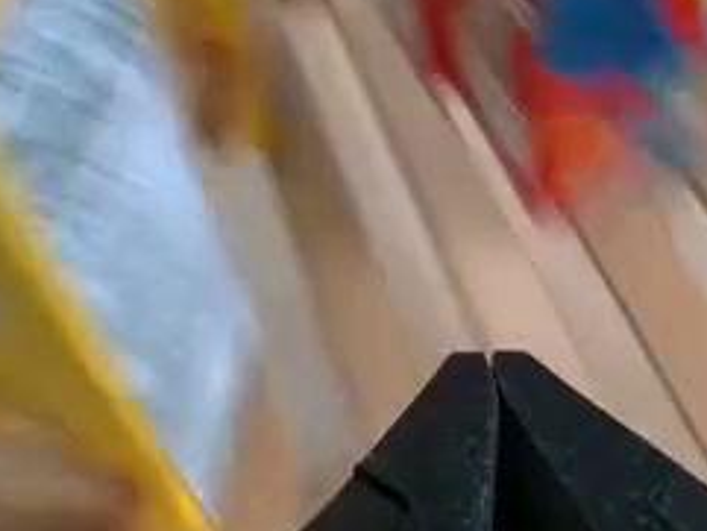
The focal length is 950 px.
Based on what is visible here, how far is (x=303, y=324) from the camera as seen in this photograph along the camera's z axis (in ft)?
0.595

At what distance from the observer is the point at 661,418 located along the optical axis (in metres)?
0.161

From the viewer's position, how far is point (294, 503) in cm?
15.9

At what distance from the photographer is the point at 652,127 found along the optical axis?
0.168 m

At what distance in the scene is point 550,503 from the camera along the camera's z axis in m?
0.075

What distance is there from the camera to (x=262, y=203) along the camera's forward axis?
0.661 ft

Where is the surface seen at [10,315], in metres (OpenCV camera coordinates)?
(-0.038, 0.005, 0.108)

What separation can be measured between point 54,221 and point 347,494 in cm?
5.0

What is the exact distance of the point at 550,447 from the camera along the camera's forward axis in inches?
3.10

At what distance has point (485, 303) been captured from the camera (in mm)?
179

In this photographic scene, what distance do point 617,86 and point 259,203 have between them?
0.080 meters

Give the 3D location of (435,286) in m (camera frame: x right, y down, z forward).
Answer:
(0.016, 0.004, 0.184)

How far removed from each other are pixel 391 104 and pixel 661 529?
16.0cm

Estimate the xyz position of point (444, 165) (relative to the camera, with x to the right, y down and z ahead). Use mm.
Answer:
(20, -21, 202)

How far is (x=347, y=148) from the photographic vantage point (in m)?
0.209

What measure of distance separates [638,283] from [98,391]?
103mm

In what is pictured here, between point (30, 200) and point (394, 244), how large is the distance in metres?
0.101
